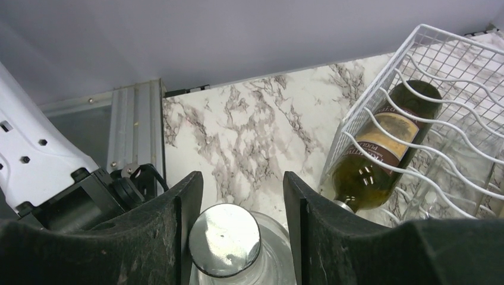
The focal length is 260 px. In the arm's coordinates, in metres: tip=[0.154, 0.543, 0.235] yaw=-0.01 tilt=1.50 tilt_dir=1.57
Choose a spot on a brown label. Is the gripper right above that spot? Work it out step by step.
Brown label: at (384, 148)
Going straight down, the gripper lands at: (255, 259)
Gap right in the picture: about 0.157 m
Gap up in the picture: about 0.104 m
Picture right, in the arm's axes = (cos(yaw), sin(yaw)) = (cos(-0.01), sin(-0.01)) = (1.000, -0.010)
Picture up, in the arm's axes = (-sin(yaw), cos(yaw)) = (0.010, 1.000)
Move = gap right * picture right + gap up * picture up = 0.157 * (1.000, -0.010) + 0.104 * (0.010, 1.000) = (0.158, 0.102) m
New position = tip + move = (0.154, 0.543) + (0.158, 0.102) = (0.312, 0.645) m
Distance to move = sqrt(0.158^2 + 0.102^2) = 0.188 m
Lined up (within 0.02 m)? 0.188 >= 0.02, so no
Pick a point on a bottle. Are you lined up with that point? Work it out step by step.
Bottle: at (361, 181)
Going straight down, the gripper lands at: (255, 259)
Gap right in the picture: about 0.127 m
Gap up in the picture: about 0.069 m
Picture right, in the arm's axes = (cos(yaw), sin(yaw)) = (cos(-0.01), sin(-0.01)) = (1.000, -0.010)
Picture up, in the arm's axes = (-sin(yaw), cos(yaw)) = (0.010, 1.000)
Move = gap right * picture right + gap up * picture up = 0.127 * (1.000, -0.010) + 0.069 * (0.010, 1.000) = (0.128, 0.068) m
New position = tip + move = (0.154, 0.543) + (0.128, 0.068) = (0.282, 0.611) m
Distance to move = sqrt(0.128^2 + 0.068^2) = 0.145 m
Lined up (within 0.02 m)? 0.145 >= 0.02, so no
